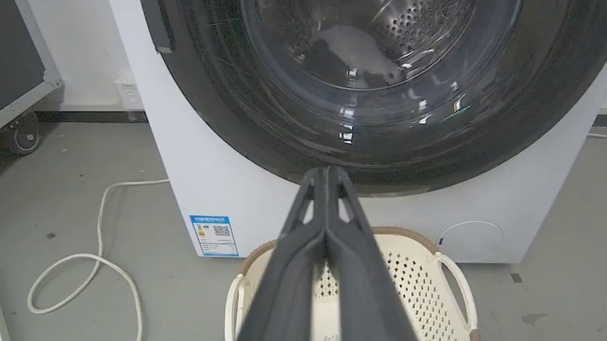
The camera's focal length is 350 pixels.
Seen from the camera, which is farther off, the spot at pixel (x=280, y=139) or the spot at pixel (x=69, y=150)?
spot at pixel (x=69, y=150)
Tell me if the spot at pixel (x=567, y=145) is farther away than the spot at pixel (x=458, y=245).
No
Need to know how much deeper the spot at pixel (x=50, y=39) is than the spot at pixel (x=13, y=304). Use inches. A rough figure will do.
14
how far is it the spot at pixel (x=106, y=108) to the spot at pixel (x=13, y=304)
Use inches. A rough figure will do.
27
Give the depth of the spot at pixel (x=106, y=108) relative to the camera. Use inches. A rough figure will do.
45
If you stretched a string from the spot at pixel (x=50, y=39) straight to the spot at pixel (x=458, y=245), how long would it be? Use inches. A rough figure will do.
49
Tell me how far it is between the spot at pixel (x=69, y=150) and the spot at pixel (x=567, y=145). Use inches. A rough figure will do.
49
